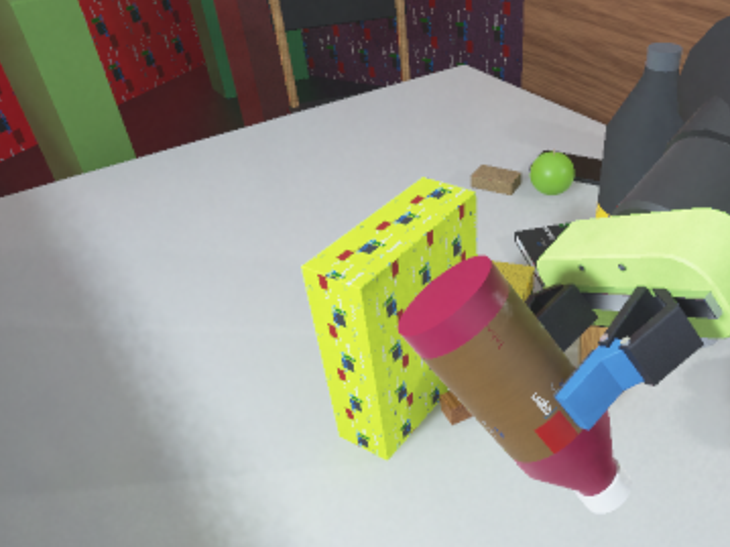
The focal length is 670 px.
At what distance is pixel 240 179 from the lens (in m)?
1.140

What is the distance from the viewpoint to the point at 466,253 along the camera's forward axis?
63.5 cm

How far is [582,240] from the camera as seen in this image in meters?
0.376

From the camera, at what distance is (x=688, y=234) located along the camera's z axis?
0.989 feet

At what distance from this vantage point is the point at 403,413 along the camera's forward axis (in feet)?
2.060

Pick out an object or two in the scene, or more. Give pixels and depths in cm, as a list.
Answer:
- box (373, 304): 53.3 cm

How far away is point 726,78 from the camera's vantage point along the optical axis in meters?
0.378

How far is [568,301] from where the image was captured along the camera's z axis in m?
0.376

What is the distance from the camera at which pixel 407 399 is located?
62.6 cm
